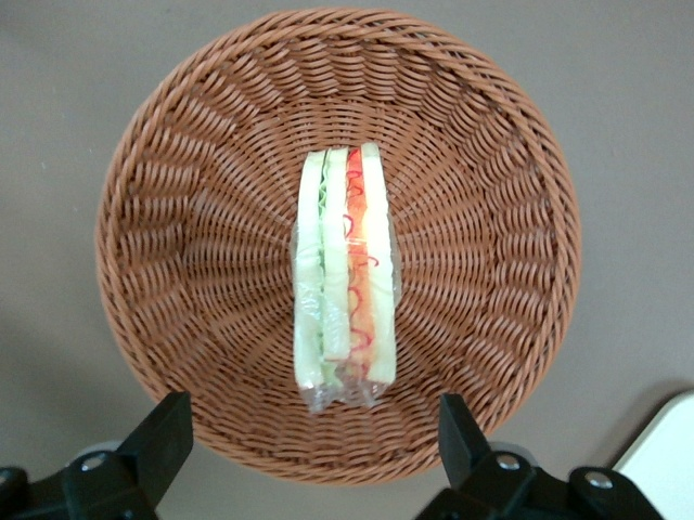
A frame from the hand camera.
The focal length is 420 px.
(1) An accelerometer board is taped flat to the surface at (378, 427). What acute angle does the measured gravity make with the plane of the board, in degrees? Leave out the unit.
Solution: 33
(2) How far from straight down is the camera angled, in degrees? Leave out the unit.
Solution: 9
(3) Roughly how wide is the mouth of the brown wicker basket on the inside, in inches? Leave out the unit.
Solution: 10.7
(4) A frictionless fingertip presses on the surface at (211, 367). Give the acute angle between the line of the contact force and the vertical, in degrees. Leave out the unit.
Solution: 58
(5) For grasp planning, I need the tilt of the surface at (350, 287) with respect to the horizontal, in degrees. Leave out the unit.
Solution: 40
